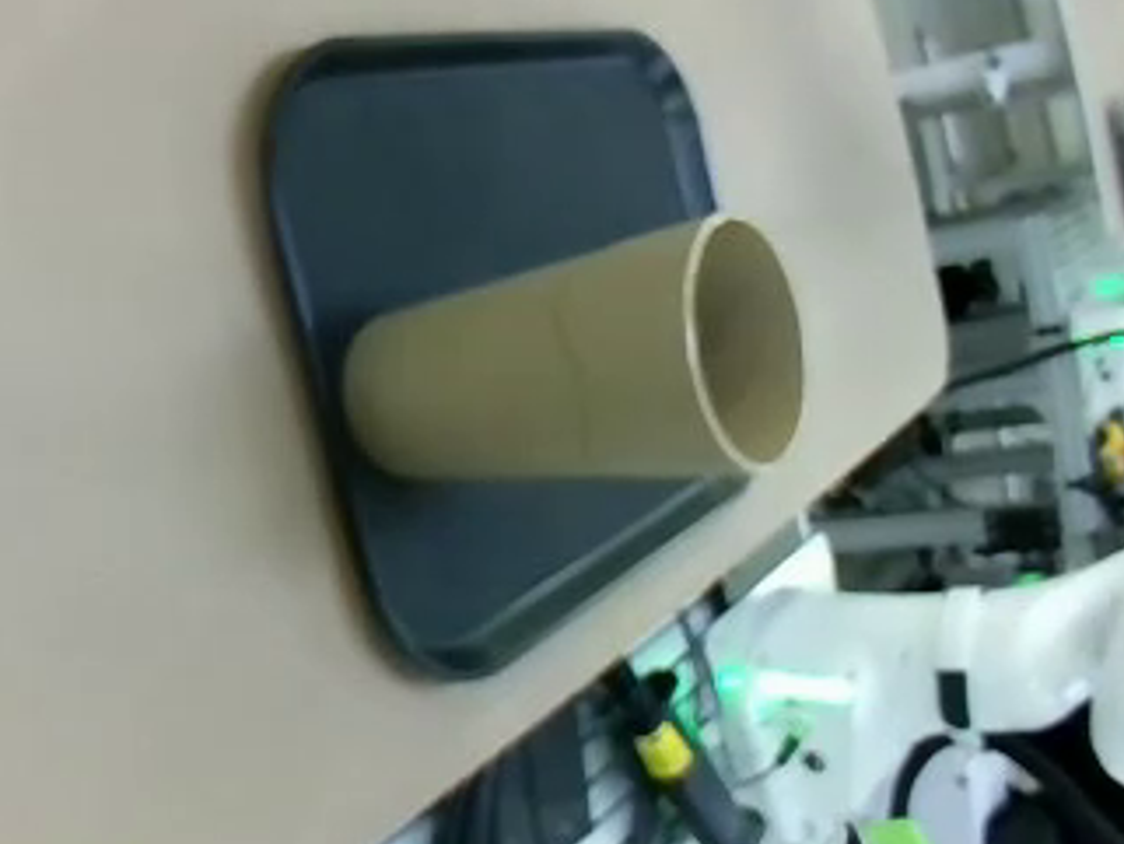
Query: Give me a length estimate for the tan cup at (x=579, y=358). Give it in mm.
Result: I'd say 168 millimetres.
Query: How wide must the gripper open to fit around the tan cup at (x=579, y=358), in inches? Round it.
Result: My estimate is 3 inches.
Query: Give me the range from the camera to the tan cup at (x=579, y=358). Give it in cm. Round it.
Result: Roughly 40 centimetres from the viewpoint.
